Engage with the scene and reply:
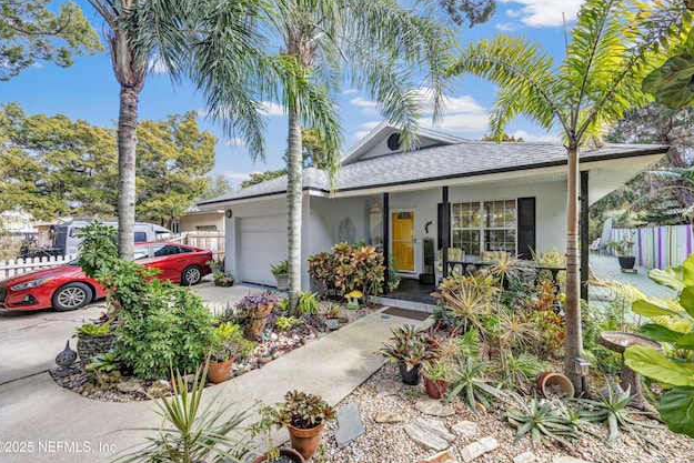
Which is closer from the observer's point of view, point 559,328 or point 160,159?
point 559,328

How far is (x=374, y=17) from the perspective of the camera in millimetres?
5158

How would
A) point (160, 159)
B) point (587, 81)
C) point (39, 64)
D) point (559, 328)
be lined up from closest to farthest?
point (587, 81), point (559, 328), point (39, 64), point (160, 159)

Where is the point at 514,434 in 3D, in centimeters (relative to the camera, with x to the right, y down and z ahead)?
(157, 190, 257)

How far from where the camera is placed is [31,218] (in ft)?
42.5

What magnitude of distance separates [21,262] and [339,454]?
10.8 m

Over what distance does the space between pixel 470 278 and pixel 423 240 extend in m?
3.89

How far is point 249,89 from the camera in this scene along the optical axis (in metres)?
3.85

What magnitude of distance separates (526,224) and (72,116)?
2151 centimetres

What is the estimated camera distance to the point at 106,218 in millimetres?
16428

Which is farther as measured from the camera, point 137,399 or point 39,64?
point 39,64

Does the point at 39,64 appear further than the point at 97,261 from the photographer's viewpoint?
Yes

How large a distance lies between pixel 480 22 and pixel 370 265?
5889 millimetres

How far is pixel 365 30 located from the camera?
5366mm

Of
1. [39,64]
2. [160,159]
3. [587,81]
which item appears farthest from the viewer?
[160,159]

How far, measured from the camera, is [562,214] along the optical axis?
662cm

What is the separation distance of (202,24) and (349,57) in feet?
10.9

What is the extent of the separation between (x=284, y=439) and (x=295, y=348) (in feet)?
6.67

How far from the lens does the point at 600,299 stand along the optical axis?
5274 mm

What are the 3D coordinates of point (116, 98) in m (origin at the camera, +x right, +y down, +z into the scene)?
(-3.50, -2.02, 4.22)

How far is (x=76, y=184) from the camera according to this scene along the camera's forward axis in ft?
48.7

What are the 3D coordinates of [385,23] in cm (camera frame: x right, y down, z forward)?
(73, -386, 514)

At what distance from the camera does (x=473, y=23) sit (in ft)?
19.3
